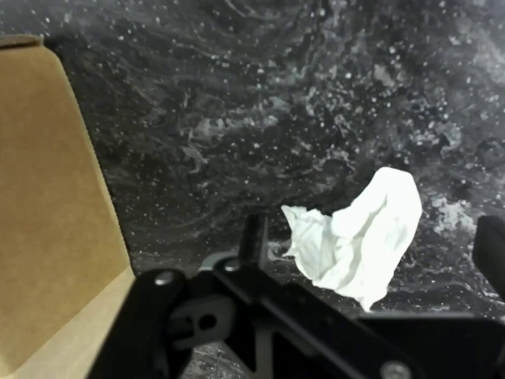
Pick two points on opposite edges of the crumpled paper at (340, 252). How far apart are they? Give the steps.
Actual size ≈ 5.9 cm
Endpoints: (297, 269), (419, 222)
Size in pixels = √((419 − 297)² + (269 − 222)²) = 131 px
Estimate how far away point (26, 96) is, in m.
0.162
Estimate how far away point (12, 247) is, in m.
0.154
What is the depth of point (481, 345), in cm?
8.6
